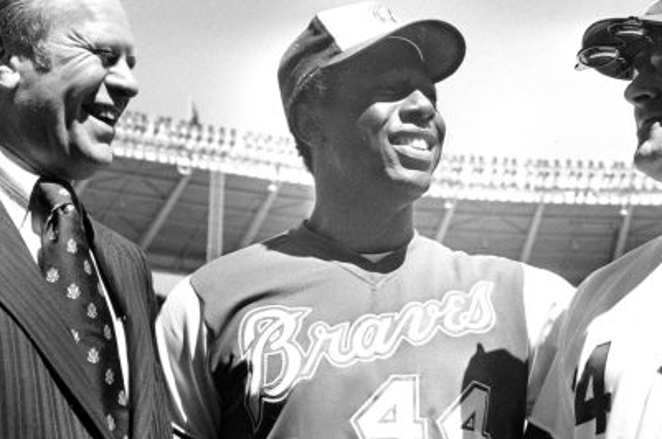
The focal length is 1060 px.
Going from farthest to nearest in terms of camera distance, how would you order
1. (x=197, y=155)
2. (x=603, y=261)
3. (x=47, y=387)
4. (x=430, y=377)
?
(x=603, y=261) → (x=197, y=155) → (x=430, y=377) → (x=47, y=387)

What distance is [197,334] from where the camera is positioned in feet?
7.78

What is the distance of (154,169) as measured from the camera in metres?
17.5

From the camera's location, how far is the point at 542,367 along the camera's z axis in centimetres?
234

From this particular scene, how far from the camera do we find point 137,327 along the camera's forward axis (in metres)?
1.86

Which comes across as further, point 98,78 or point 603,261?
point 603,261

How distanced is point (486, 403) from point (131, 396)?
2.66 ft

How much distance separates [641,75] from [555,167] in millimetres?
17073

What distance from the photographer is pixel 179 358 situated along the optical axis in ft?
7.77

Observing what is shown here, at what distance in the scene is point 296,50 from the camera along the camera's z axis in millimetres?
2647

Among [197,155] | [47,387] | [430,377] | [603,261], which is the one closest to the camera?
[47,387]

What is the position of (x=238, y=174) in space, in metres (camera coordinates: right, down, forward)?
(-1.58, -0.78, 18.13)

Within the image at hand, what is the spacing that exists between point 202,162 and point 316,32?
15.2 m

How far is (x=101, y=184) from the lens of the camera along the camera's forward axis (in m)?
17.1

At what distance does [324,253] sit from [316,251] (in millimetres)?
22

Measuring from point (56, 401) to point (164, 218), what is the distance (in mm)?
16952

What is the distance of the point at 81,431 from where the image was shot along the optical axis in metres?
1.61

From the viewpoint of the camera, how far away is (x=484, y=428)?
221 cm

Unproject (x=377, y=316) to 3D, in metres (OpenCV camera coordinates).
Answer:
(0.10, 0.21, 2.29)

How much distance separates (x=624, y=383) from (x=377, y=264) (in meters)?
0.64

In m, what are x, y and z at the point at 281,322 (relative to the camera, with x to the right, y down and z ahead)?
(-0.11, 0.22, 2.30)

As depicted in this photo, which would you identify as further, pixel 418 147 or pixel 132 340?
pixel 418 147
